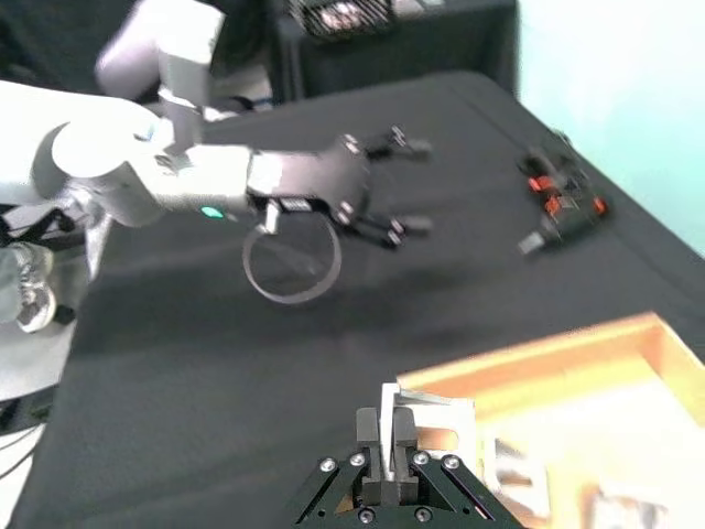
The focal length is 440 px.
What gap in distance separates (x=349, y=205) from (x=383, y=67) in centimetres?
81.2

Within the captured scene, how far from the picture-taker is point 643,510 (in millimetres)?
242

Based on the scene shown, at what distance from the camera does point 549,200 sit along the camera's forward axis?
1.483 ft

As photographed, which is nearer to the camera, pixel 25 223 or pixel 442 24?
pixel 442 24

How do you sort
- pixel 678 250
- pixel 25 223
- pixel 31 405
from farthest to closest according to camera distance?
1. pixel 25 223
2. pixel 31 405
3. pixel 678 250

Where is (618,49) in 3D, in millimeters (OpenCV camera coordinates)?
(478, -388, 769)

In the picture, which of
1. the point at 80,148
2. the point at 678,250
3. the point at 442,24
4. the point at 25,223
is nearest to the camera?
the point at 80,148

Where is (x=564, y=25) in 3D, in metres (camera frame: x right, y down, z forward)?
(0.441, -0.497, 0.890)

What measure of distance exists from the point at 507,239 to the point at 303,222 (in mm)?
220

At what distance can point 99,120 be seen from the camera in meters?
0.339

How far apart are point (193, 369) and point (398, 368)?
0.175 m

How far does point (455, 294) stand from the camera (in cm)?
40.0

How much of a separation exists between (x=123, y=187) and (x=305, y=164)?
14.6cm

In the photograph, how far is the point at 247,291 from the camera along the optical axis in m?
0.429

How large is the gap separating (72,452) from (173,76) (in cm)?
28.9

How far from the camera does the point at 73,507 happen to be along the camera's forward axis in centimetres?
30.1

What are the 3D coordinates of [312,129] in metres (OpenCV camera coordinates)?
(-0.058, -0.202, 0.642)

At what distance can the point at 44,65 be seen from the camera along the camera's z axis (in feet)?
4.111

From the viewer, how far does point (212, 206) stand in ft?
1.163

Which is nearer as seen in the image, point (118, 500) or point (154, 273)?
point (118, 500)

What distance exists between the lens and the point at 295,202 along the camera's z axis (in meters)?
0.352

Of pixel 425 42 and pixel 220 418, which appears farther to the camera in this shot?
pixel 425 42

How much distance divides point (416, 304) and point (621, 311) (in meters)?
0.173
